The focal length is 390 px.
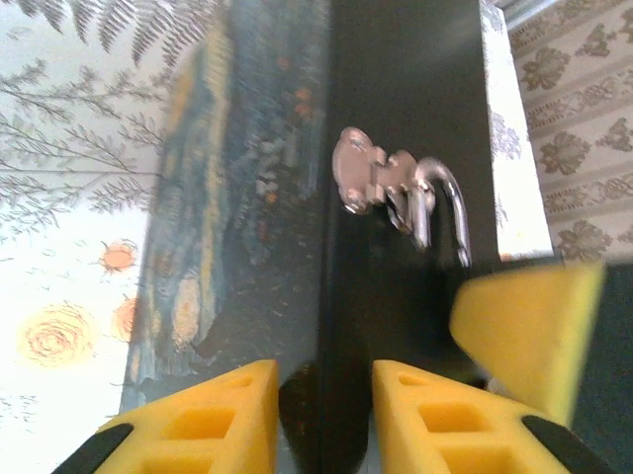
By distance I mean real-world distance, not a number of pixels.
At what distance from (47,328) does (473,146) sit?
0.731 feet

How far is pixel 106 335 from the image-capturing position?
21.6 cm

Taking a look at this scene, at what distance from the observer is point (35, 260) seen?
0.664ft

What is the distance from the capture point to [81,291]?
0.212 m

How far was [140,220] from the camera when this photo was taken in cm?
23.7

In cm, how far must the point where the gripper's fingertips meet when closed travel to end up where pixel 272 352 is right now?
1.6

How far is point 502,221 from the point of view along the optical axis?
1.611ft

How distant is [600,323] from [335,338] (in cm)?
5.2

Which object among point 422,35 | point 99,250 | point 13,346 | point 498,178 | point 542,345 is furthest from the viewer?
point 498,178

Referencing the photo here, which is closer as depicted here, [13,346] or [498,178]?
[13,346]

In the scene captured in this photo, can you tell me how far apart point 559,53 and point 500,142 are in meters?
0.213

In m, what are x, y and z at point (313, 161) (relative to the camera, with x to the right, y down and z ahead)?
(-0.002, -0.020, 0.103)

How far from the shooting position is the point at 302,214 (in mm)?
102

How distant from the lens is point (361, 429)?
0.089 metres

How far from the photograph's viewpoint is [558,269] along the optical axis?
0.078 m

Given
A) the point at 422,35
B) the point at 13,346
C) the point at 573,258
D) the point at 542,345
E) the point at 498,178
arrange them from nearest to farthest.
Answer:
the point at 542,345 < the point at 422,35 < the point at 13,346 < the point at 498,178 < the point at 573,258

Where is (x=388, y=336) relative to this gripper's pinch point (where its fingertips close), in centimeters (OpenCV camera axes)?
(1.6, -0.9, 0.4)

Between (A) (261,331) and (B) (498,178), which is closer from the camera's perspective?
(A) (261,331)

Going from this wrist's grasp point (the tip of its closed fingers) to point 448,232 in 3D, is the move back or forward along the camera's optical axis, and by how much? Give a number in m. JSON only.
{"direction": "forward", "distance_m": 0.027}

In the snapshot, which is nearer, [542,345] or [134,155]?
[542,345]

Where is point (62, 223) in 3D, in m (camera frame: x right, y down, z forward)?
(-0.143, -0.008, 0.212)

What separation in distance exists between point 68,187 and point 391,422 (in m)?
0.224

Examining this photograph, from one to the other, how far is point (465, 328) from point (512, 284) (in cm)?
1.8

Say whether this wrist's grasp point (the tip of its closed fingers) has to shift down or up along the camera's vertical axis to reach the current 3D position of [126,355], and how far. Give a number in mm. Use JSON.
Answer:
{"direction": "down", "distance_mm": 33}

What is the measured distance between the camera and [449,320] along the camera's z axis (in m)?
0.115

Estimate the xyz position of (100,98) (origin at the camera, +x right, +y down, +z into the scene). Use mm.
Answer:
(-135, -86, 235)

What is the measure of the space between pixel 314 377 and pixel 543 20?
74.0 cm
